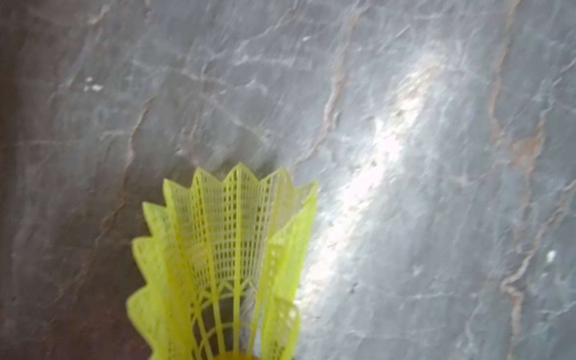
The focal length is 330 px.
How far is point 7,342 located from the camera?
9.6 centimetres

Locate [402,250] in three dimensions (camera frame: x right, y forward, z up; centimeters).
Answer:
(3.9, 12.5, -2.3)

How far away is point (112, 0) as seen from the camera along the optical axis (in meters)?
0.089

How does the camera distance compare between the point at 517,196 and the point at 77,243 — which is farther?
the point at 517,196

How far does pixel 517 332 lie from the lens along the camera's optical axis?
0.142 metres

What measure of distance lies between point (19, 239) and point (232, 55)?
87mm

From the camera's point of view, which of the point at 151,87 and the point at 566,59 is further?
the point at 566,59

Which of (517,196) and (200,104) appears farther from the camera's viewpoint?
(517,196)

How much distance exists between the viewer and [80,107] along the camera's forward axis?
0.091 m

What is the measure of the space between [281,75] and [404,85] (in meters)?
0.041

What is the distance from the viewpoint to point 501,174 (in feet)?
0.423

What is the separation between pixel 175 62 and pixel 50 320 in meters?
0.089

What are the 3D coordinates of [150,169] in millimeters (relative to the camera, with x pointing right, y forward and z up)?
(-44, 99, 3)

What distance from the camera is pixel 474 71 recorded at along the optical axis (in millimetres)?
120

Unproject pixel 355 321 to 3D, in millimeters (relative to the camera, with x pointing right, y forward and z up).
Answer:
(23, 125, -48)

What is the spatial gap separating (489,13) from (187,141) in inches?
4.10

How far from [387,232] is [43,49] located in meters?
0.123

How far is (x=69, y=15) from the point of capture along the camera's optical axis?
0.086 m

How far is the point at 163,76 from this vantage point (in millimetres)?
95

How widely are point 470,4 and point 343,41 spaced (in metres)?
0.042

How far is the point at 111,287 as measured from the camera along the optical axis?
0.101 meters
